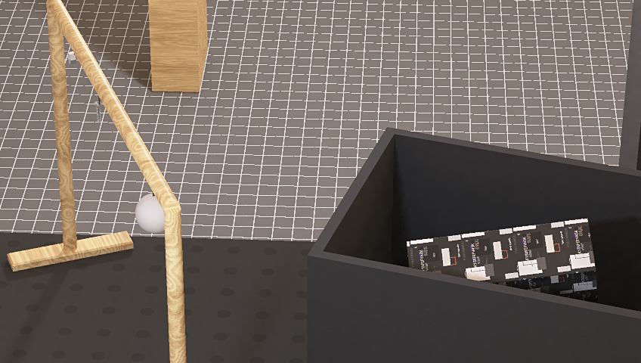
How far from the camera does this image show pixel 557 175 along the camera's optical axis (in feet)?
8.39

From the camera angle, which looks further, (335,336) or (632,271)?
(632,271)

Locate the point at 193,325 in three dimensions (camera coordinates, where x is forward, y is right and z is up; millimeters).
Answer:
(2642, -156, -178)

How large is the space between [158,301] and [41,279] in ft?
0.52

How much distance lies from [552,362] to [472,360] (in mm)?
91

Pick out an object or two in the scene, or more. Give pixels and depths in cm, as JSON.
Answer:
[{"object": "ball", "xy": [150, 214], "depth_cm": 224.6}]

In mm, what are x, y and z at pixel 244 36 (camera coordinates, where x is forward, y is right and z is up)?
(5273, -187, 357)

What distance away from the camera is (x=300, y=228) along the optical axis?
4.53 meters

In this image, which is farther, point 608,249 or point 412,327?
point 608,249

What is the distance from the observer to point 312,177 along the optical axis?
4.71m

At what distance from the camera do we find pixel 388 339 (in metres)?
2.40

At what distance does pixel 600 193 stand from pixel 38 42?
2902 mm

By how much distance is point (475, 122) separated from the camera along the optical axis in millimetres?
4916

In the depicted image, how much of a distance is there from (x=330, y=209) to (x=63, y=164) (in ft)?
6.36

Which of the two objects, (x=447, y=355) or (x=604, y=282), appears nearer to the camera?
(x=447, y=355)

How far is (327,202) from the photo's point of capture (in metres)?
4.62

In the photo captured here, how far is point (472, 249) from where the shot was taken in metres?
2.45

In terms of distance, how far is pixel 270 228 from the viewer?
178.39 inches
